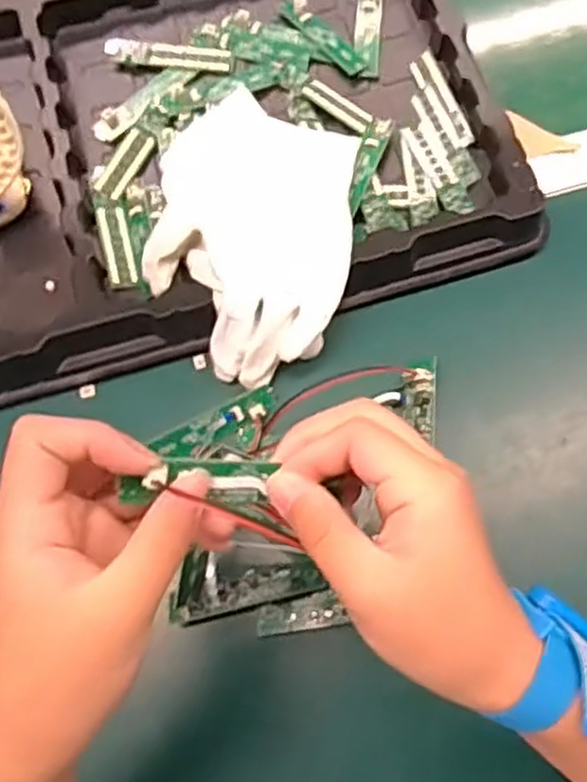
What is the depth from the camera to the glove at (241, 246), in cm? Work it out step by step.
Edges: (245, 89), (245, 386)
Physical span parallel to the image plane ~ 18.1 cm
Apparent span = 386 - 89 = 297 px
Focal length ~ 740 px
Distance from the camera = focal length * physical span / apparent span = 740 * 18.1 / 297 = 45.1 cm
